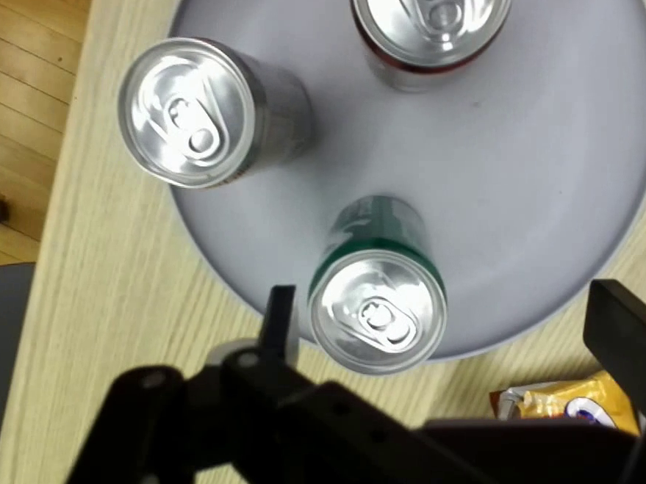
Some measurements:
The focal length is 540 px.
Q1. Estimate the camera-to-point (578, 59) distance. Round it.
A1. roughly 28 centimetres

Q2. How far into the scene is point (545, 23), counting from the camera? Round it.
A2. roughly 28 centimetres

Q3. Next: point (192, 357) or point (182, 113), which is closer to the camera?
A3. point (182, 113)

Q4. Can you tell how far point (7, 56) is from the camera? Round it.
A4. roughly 104 centimetres

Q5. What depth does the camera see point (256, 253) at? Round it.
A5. roughly 32 centimetres

